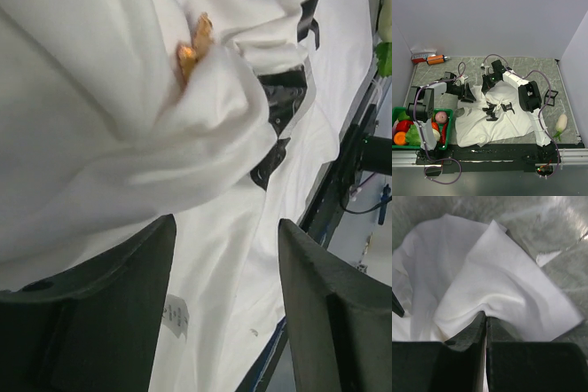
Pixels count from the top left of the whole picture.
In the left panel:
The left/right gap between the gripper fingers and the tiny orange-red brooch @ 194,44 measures 1.8 cm left.
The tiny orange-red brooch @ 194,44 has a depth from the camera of 17.4 cm.
